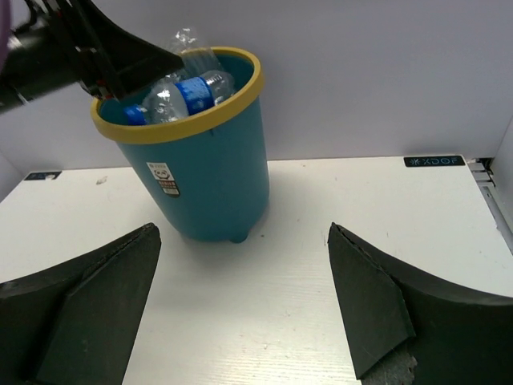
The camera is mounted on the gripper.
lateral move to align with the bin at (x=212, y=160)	left: 2.1 in
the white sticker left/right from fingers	left: 4.8 in
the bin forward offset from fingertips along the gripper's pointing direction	8.7 in
